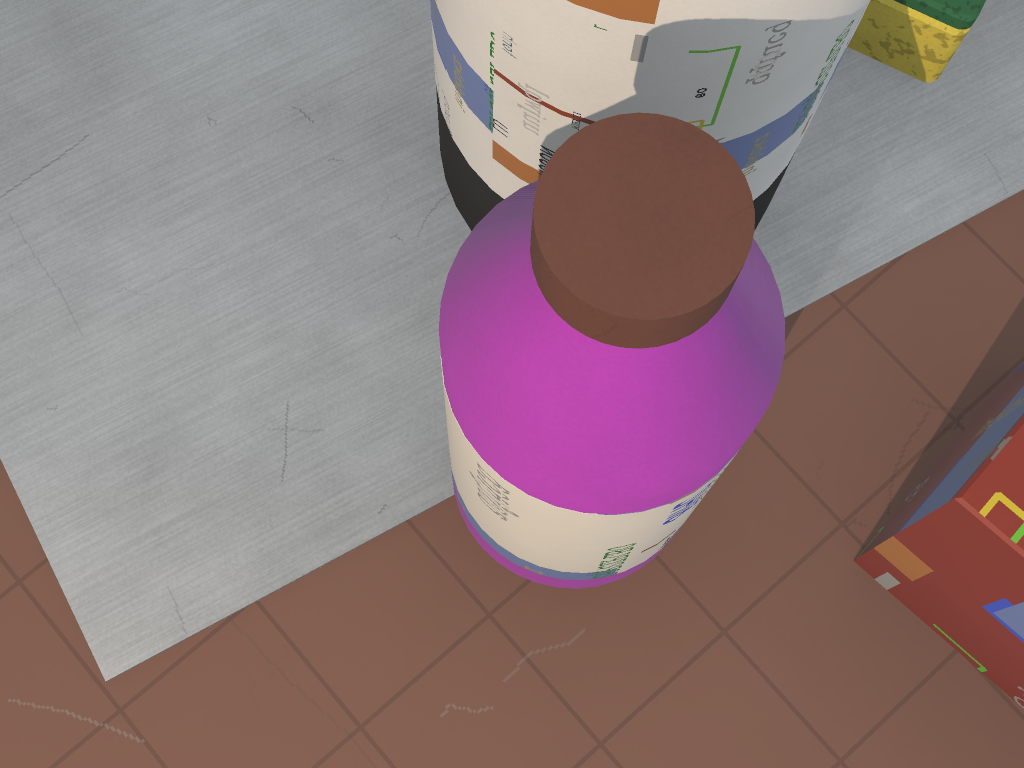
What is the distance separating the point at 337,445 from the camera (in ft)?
1.155

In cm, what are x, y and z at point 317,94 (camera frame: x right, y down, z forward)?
(-5.0, -7.5, 37.7)

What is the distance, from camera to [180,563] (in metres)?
0.344

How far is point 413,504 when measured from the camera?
1.143 ft

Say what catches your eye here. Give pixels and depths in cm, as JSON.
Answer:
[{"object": "bottle", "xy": [606, 350], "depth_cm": 21.1}]

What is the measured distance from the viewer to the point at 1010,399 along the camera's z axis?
32.0 cm

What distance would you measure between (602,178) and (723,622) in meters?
0.173

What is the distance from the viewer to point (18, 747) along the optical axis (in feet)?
1.091

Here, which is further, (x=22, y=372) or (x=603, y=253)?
(x=22, y=372)

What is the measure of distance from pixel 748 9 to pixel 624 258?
5.9 cm

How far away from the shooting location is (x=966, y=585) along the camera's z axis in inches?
11.96

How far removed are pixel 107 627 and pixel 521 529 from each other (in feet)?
0.373

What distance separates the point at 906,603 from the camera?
0.343 meters

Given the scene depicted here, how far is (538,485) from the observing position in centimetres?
24.1

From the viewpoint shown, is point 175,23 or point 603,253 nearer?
point 603,253

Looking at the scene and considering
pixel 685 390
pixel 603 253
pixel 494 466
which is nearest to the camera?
pixel 603 253

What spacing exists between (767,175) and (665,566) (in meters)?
0.096

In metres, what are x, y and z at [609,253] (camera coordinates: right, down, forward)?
(0.013, -0.017, 0.195)
